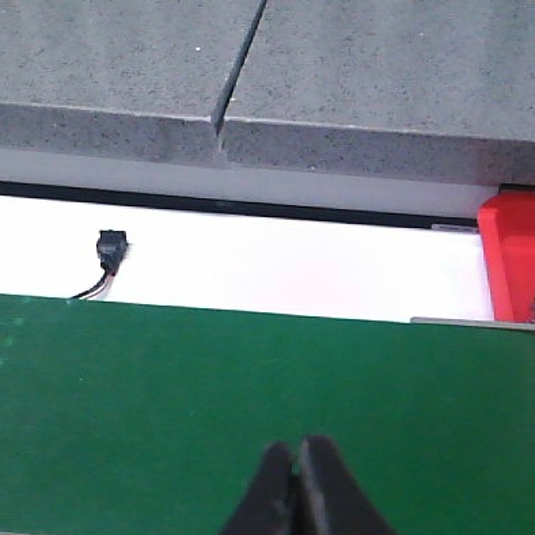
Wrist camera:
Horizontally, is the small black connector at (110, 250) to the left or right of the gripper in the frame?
left

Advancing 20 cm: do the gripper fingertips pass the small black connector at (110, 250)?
no

